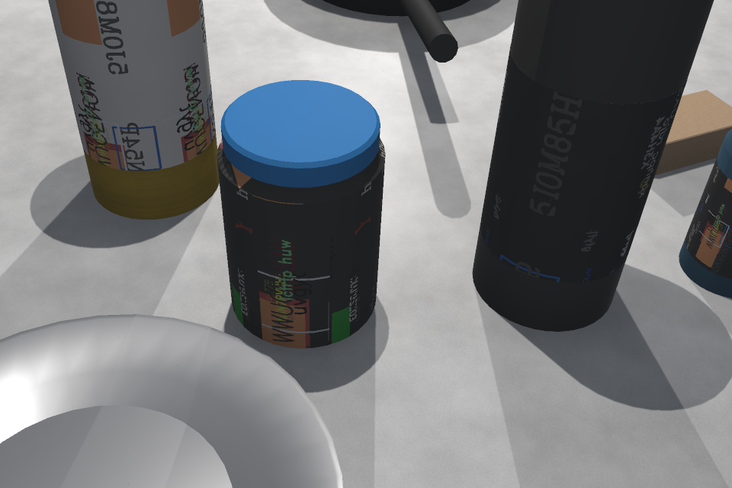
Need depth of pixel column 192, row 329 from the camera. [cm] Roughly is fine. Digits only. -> 44
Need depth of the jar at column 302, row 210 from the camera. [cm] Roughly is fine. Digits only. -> 38
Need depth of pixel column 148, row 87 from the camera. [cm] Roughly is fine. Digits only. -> 47
